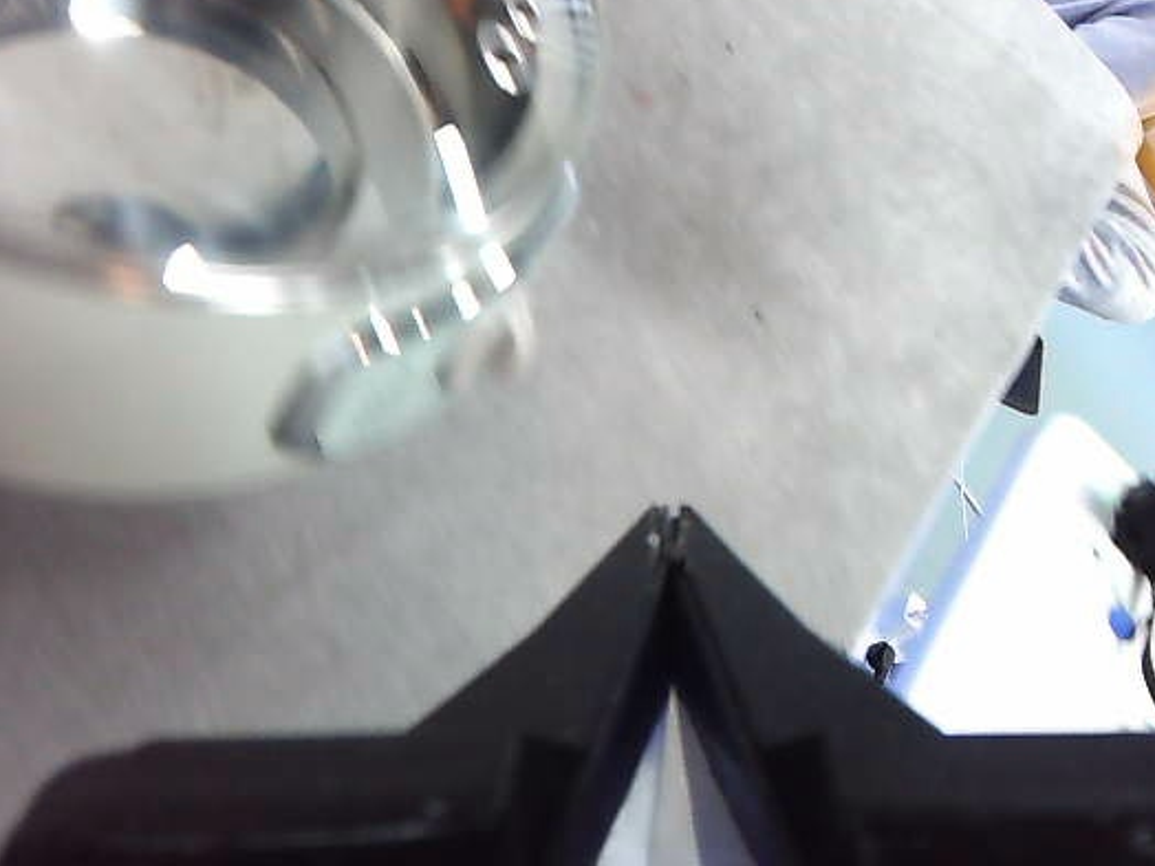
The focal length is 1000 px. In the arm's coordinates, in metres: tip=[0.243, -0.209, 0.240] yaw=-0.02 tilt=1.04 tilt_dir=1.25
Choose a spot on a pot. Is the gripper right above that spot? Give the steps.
Pot: at (144, 406)
Where the gripper would land: (326, 819)
Offset right in the picture ≈ -0.077 m
Offset up in the picture ≈ 0.075 m
Picture right, in the arm's axes = (cos(yaw), sin(yaw)) = (cos(-0.02), sin(-0.02)) = (1.000, -0.020)
Picture up, in the arm's axes = (-sin(yaw), cos(yaw)) = (0.020, 1.000)
Move = offset right × picture right + offset up × picture up = -0.077 × (1.000, -0.020) + 0.075 × (0.020, 1.000) = (-0.075, 0.077) m
Target = tip + move = (0.243, -0.209) + (-0.075, 0.077) = (0.168, -0.132) m
Length of the move = √((-0.075)² + 0.077²) = 0.107 m
Lined up (within 0.02 m)? 0.107 ≥ 0.02, so no
